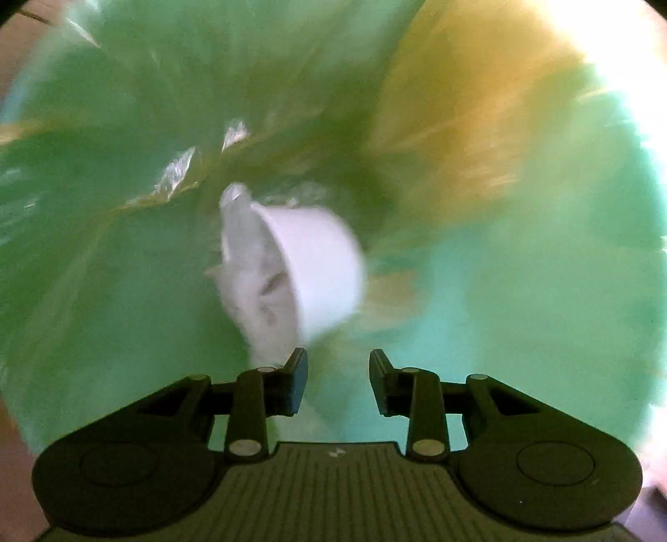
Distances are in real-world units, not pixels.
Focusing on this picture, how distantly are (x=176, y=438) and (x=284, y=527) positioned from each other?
0.03 m

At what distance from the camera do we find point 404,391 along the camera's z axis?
0.306 ft

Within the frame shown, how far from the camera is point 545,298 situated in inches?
8.21

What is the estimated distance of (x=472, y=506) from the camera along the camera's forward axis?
0.04m

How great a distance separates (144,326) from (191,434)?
0.18 metres

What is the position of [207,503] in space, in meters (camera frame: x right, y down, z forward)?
(-0.022, 0.037, 0.038)

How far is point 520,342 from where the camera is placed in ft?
0.70

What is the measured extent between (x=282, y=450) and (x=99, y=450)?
0.04 metres

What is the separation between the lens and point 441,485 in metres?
0.04

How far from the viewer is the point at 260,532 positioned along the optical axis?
3.4cm

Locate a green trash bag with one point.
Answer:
[124,249]

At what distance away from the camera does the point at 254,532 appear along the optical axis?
34 millimetres

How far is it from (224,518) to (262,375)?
0.06 m

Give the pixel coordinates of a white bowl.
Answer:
(321,267)

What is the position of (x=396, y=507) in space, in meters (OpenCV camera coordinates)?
(0.010, 0.037, 0.040)

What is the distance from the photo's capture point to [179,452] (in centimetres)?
4.9
